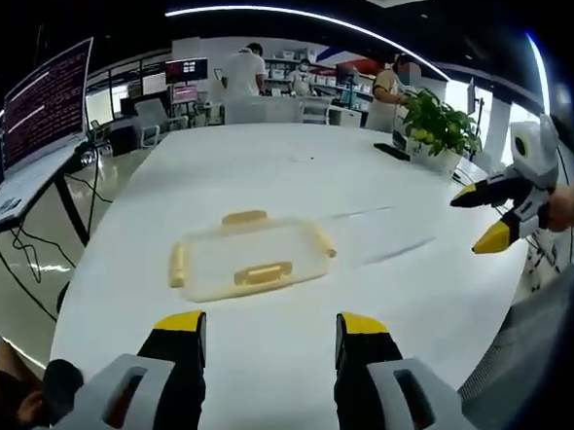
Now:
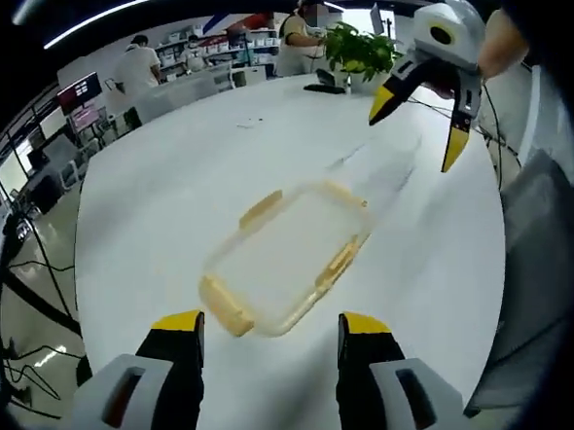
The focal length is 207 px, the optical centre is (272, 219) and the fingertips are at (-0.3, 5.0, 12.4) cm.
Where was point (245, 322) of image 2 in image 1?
[178, 278]
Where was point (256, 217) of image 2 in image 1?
[239, 223]
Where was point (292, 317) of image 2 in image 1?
[206, 295]
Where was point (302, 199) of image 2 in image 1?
[284, 228]
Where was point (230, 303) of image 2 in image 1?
[179, 261]
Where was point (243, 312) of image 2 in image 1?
[181, 271]
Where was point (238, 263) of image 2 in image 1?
[206, 247]
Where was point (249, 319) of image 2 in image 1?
[180, 277]
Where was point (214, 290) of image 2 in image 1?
[177, 251]
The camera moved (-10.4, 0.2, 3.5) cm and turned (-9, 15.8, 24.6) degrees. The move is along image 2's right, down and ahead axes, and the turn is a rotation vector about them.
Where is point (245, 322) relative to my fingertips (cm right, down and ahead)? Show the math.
Same point in image 1: (178, 278)
Lens distortion: noticeable, but triangulation still works here
With the camera's turn undone = (178, 278) rotated by (9, -15.8, -24.6) degrees = (139, 301)
Shift in x = 139 - 245 = -106 px
Pixels from centre = 139 - 272 = -133 px
Depth = (focal length * move right - pixels from centre * move ahead) / shift = (207 * (-10.4) - (-133) * 3.5) / (-106) = (-2152.8 - (-465.5)) / (-106) = -1687.3 / (-106) = 15.9 cm
Right of the camera ~ -2.2 cm
Down from the camera ~ 8.8 cm
From the fingertips = (right, down, depth) - fingertips = (-2.2, 8.8, 15.9) - (-0.3, 5.0, 12.4) = (-1.9, 3.8, 3.5) cm
Between the fingers? no
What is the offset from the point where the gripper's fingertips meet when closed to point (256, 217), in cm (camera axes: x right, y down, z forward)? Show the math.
Same point in image 1: (239, 223)
Lens distortion: small
With the camera's turn undone = (239, 223) rotated by (9, -15.8, -24.6) degrees = (176, 218)
Shift in x = 176 - 256 = -80 px
Pixels from centre = 176 - 272 = -96 px
Depth = (focal length * move right - pixels from centre * move ahead) / shift = (207 * (-10.4) - (-96) * 3.5) / (-80) = (-2152.8 - (-336)) / (-80) = -1816.8 / (-80) = 22.7 cm
Right of the camera = (x - centre x) * depth / focal length = (256 - 272) * 22.7 / 207 = -1.8 cm
Down from the camera = (y - centre y) * depth / focal length = (217 - 219) * 22.7 / 207 = -0.2 cm
From the fingertips = (right, down, depth) - fingertips = (-1.8, -0.2, 22.7) - (-0.3, 5.0, 12.4) = (-1.5, -5.2, 10.3) cm
Between the fingers? no
